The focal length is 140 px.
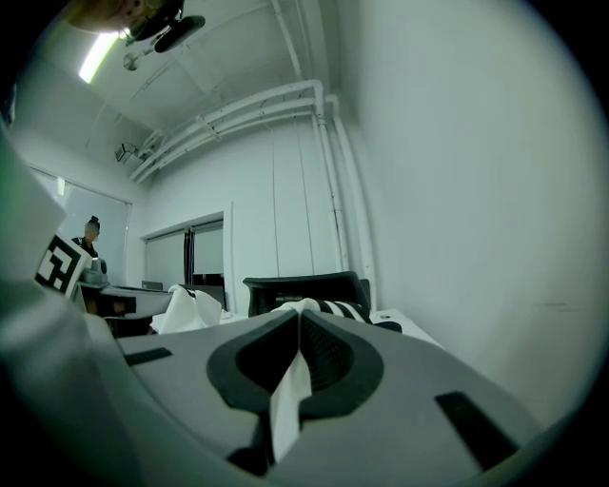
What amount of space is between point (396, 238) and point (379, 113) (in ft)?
3.318

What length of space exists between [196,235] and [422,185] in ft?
7.572

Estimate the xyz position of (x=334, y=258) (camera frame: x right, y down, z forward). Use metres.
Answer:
(0.244, 0.151, 1.161)

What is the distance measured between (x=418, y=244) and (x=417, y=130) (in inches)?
25.70

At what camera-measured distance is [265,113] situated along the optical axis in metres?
1.253

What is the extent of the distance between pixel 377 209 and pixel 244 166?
146.2 centimetres

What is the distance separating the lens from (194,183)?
1.570 m

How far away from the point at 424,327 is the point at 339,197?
1136 millimetres

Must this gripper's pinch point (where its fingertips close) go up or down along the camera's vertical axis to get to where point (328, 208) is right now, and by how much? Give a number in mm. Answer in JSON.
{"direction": "up", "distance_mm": 310}

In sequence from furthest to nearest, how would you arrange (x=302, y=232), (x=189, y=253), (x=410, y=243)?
(x=189, y=253)
(x=302, y=232)
(x=410, y=243)

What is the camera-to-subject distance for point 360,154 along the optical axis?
1.262m

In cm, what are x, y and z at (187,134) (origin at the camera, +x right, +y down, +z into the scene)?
(-143.6, -129.7, 122.9)

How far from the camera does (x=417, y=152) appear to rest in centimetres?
59.3

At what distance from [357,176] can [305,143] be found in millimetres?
685

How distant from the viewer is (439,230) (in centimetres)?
55.4

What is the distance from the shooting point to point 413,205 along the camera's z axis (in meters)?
0.749

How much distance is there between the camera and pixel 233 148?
1.535 metres

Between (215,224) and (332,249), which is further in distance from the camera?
(215,224)

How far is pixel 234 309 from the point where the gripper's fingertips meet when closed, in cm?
140.4

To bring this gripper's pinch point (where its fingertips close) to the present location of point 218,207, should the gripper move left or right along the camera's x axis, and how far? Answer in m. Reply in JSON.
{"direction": "left", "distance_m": 0.931}

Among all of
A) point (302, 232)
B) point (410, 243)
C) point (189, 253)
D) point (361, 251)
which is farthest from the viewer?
point (189, 253)

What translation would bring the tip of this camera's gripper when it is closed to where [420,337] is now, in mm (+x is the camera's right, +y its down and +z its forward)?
(544, 401, 379)

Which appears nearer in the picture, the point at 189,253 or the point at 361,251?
the point at 361,251

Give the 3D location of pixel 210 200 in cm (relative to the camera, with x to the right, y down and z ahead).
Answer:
(-109.3, -46.3, 146.6)

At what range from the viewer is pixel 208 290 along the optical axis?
1189mm

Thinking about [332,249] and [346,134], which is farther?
[346,134]

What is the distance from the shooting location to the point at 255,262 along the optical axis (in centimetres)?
126.4
